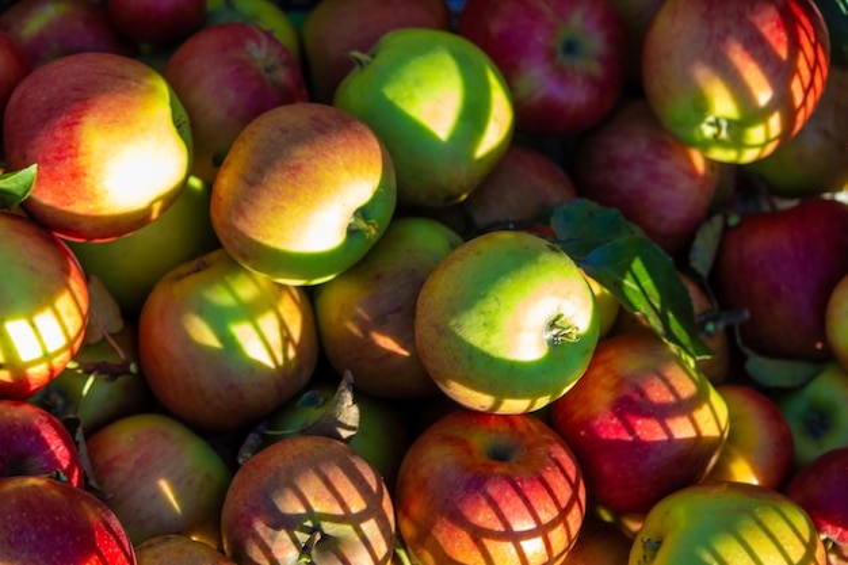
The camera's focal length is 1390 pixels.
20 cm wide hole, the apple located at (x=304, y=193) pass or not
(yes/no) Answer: yes
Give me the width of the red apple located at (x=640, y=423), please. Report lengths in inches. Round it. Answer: roughly 3 in
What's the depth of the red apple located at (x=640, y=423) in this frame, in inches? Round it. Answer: roughly 21 in
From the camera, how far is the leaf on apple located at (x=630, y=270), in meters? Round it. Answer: roughly 0.57 m
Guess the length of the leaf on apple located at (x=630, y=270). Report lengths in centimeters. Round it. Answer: roughly 9 cm
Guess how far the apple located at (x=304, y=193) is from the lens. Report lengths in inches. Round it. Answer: roughly 21 in
